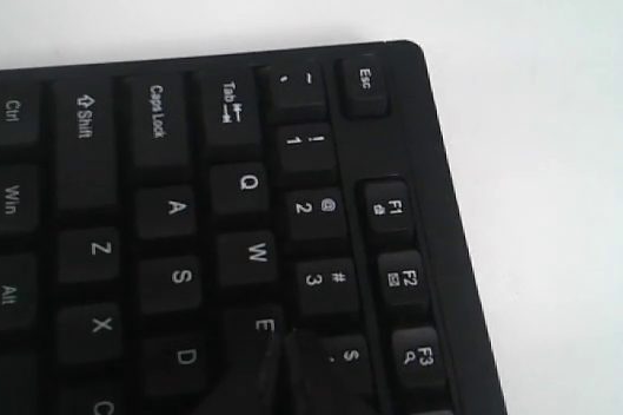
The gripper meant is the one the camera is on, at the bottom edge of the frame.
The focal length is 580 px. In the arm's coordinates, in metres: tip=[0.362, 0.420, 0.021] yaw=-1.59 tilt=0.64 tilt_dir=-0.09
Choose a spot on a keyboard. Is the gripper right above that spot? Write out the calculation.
Keyboard: at (121, 222)
Where the gripper would land: (275, 404)
Error right in the picture ~ -0.040 m
Error up in the picture ~ 0.043 m
Picture right, in the arm's axes = (cos(yaw), sin(yaw)) = (cos(-1.59), sin(-1.59)) = (-0.019, -1.000)
Picture up, in the arm's axes = (-sin(yaw), cos(yaw)) = (1.000, -0.019)
Move = error right * picture right + error up * picture up = -0.040 * (-0.019, -1.000) + 0.043 * (1.000, -0.019) = (0.044, 0.039) m
Goal = tip + move = (0.362, 0.420) + (0.044, 0.039) = (0.406, 0.459) m
Distance to move = sqrt(0.044**2 + 0.039**2) = 0.059 m
Lined up (within 0.02 m)? 0.059 >= 0.02, so no
